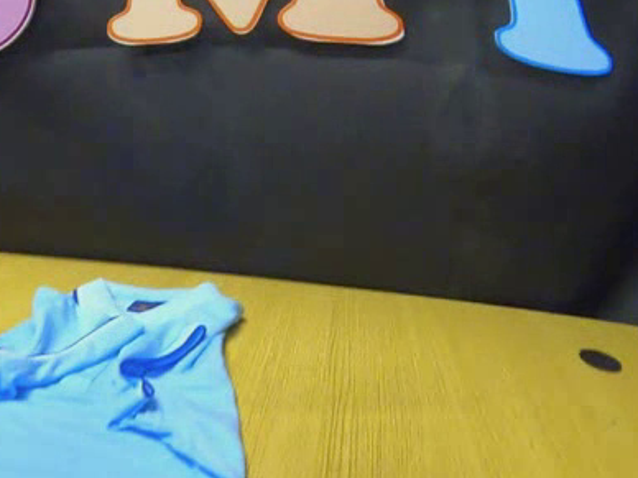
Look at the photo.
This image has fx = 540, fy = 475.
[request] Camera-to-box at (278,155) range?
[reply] not visible
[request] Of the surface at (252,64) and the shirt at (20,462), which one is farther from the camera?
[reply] the surface at (252,64)
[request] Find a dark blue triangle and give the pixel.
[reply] no dark blue triangle in this image
